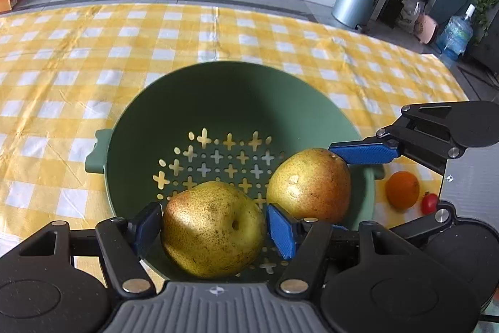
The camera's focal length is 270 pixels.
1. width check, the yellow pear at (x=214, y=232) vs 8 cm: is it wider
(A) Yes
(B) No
B
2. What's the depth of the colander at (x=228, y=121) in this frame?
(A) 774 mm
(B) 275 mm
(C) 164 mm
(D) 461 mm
B
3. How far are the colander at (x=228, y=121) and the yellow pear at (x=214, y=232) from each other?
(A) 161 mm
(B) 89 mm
A
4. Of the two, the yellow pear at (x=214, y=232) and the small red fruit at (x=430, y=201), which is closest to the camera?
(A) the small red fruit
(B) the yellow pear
B
